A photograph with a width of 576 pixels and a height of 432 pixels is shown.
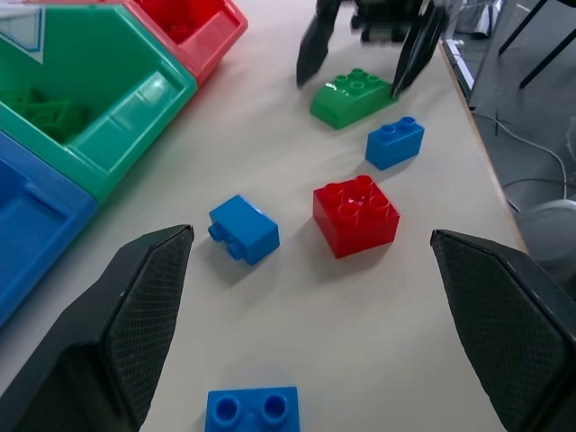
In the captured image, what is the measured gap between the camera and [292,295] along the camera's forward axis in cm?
16.2

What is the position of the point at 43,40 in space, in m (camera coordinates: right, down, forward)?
(-0.174, -0.126, 0.249)

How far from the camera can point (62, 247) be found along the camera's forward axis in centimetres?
15.5

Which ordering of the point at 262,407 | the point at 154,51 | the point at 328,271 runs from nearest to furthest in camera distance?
the point at 262,407 < the point at 328,271 < the point at 154,51

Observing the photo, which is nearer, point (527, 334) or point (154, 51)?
point (527, 334)

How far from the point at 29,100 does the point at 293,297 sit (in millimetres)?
240

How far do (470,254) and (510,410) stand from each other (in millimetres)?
33

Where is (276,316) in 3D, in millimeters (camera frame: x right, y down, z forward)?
(-5, 43, 155)

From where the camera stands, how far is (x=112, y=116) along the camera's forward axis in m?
0.201

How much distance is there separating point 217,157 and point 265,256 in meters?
0.088

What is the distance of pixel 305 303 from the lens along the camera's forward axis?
0.159 meters

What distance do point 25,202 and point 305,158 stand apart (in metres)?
0.149

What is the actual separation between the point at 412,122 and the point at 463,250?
147 millimetres

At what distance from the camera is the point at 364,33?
0.957 feet

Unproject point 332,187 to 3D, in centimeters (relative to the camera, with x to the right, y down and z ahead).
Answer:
(2.2, -1.5, 17.9)

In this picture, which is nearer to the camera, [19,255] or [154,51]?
[19,255]

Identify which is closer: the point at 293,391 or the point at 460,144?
the point at 293,391

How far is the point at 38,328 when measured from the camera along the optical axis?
156 millimetres

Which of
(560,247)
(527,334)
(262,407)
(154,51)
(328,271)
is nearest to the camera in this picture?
(527,334)

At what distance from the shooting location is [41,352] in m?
0.055

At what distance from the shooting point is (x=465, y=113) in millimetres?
251

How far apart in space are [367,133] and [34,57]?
0.810ft

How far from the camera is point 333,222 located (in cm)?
16.8
